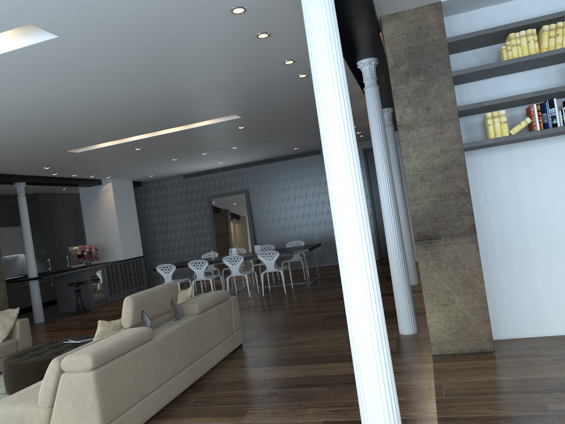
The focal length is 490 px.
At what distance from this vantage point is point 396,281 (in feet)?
16.7

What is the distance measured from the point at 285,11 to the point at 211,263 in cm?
675

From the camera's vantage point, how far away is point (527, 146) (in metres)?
4.35

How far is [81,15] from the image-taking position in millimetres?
3418

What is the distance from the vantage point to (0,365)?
5.91m

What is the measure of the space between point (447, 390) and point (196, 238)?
10.8m

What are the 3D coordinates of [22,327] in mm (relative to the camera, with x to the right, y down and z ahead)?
(-3346, 1490, 6307)

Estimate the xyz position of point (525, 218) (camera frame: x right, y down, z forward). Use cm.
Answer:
(217, 6, 437)

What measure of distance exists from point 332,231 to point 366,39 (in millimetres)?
8415

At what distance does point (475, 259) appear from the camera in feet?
13.5

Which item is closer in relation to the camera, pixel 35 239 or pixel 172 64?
pixel 172 64

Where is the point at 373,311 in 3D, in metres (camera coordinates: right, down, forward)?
(0.42, 0.45, 2.24)

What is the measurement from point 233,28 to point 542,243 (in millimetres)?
3264

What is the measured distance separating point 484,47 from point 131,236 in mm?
10363

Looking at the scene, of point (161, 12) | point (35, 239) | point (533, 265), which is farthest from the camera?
point (35, 239)

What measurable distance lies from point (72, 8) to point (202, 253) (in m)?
10.7

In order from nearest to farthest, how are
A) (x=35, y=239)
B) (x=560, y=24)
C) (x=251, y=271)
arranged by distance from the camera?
(x=560, y=24)
(x=251, y=271)
(x=35, y=239)

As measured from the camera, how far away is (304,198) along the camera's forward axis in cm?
1280

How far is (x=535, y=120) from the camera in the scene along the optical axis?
400cm

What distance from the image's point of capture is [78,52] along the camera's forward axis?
4.07m

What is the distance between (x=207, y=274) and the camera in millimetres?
13623

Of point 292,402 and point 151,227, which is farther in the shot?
point 151,227

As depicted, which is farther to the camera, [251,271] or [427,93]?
[251,271]
